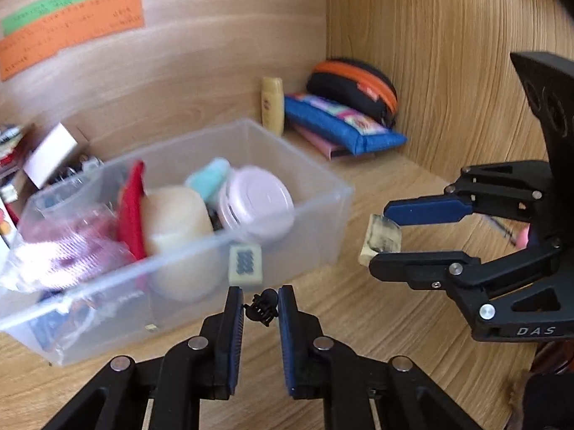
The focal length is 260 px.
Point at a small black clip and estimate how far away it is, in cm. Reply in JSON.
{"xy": [261, 309], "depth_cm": 11.9}
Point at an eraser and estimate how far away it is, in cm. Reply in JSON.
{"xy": [381, 241], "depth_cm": 14.4}
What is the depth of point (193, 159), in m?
0.26
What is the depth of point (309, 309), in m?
0.18
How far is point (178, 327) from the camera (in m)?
0.17
